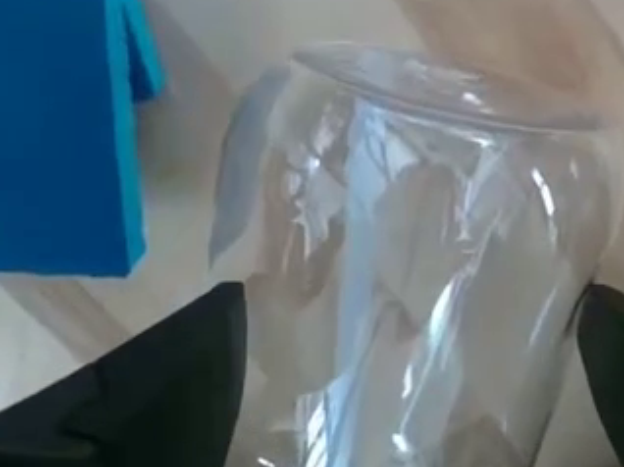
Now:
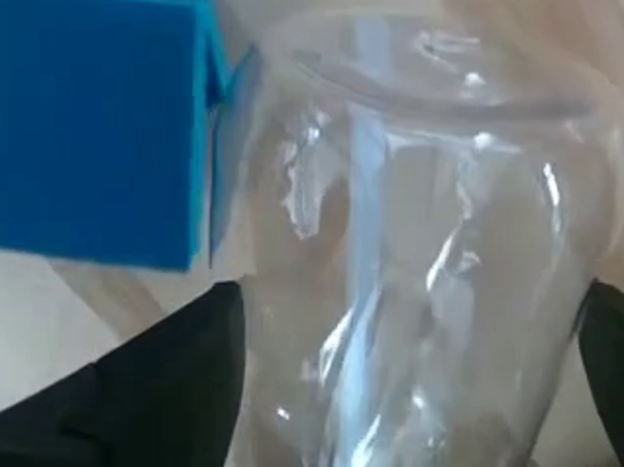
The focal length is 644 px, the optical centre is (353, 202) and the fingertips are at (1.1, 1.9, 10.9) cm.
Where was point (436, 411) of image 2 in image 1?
[431, 427]
